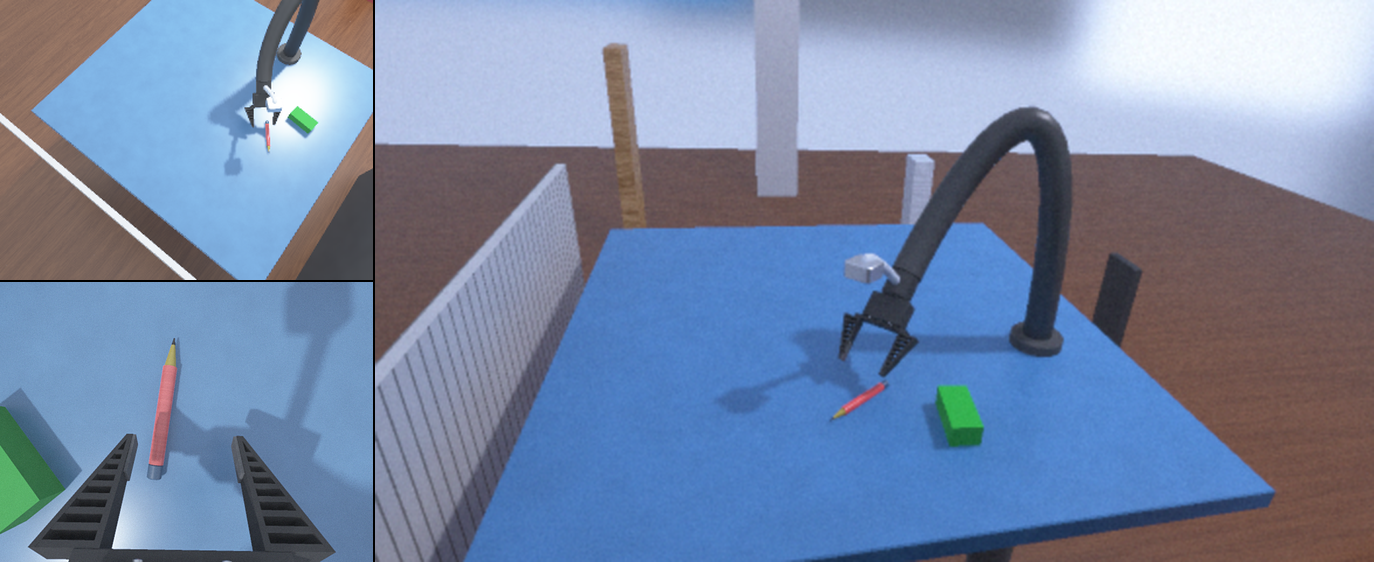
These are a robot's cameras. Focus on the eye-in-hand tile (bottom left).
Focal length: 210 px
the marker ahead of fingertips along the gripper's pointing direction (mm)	33
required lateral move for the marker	left
